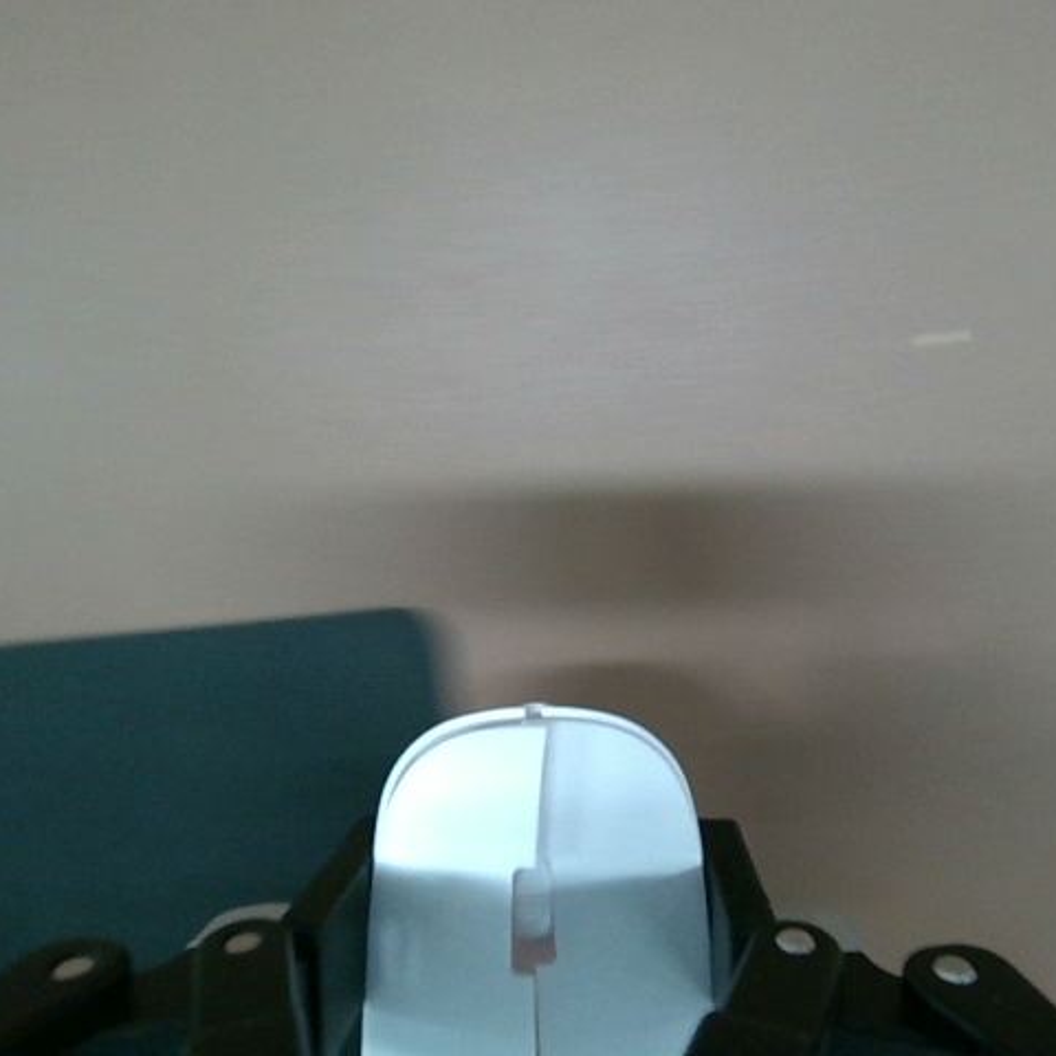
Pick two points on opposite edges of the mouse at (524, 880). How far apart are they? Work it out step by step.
Actual size: about 5.3 cm
Opposite edges: (372, 880), (702, 880)
Size in pixels = 702 - 372 = 330 px
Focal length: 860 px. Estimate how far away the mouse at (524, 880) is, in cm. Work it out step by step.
Depth = focal length * actual size / size in pixels = 860 * 5.3 / 330 = 13.8 cm
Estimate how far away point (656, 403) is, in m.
0.200
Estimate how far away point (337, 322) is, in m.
0.199
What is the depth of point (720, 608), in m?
0.206
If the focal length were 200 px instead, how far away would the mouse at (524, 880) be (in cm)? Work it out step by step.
Depth = focal length * actual size / size in pixels = 200 * 5.3 / 330 = 3.2 cm
